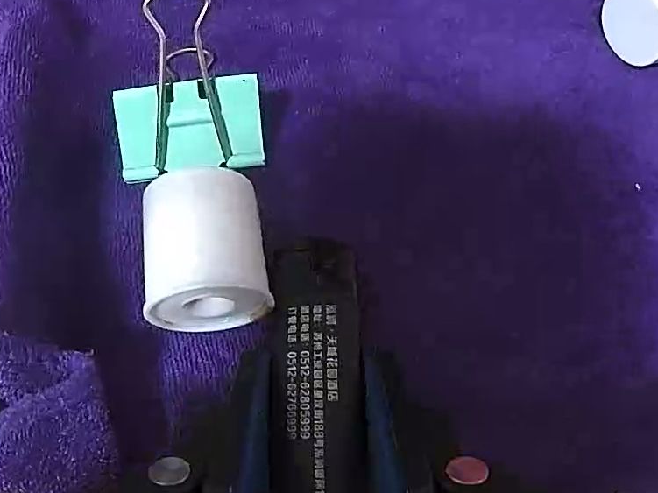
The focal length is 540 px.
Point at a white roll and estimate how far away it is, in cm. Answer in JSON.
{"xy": [203, 250], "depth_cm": 11.3}
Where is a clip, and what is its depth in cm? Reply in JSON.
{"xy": [203, 120], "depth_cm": 14.6}
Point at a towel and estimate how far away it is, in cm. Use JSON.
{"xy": [578, 274], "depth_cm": 14.7}
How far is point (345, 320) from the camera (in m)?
0.12
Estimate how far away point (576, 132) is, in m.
0.17
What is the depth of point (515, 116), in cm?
17.3
